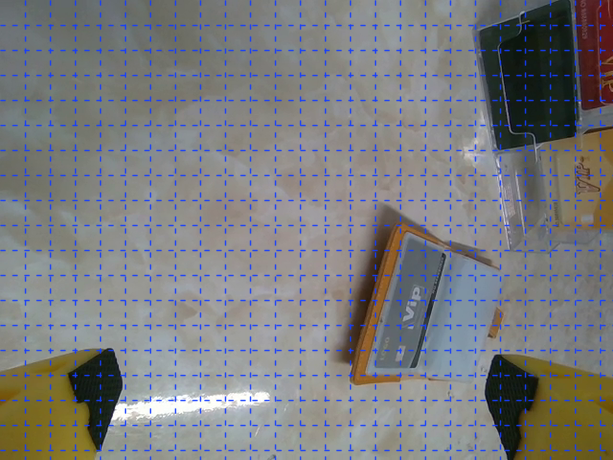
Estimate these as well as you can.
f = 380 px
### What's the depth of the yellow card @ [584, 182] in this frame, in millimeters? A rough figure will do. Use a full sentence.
The range from the camera to the yellow card @ [584, 182] is 308 mm.

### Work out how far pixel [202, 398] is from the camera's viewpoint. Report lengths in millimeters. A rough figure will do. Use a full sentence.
From where the picture was taken, pixel [202, 398] is about 189 mm away.

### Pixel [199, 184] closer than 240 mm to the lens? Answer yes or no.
Yes

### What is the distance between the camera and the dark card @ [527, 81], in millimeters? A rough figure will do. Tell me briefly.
The scene depth at the dark card @ [527, 81] is 277 mm.

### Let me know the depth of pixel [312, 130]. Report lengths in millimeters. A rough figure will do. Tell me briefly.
The camera sees pixel [312, 130] at a depth of 208 mm.

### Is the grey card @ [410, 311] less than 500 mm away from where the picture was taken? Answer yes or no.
Yes

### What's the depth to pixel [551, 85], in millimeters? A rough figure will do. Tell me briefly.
The camera is separated from pixel [551, 85] by 271 mm.

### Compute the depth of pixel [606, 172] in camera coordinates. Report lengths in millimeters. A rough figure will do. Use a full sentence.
From where the picture was taken, pixel [606, 172] is about 299 mm away.

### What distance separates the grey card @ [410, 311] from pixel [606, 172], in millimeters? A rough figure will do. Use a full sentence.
The Euclidean distance from the grey card @ [410, 311] to pixel [606, 172] measures 204 mm.

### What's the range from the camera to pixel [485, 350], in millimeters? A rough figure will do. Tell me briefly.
The camera is separated from pixel [485, 350] by 350 mm.

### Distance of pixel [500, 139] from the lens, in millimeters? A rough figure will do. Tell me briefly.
Pixel [500, 139] lies at roughly 307 mm from the camera.

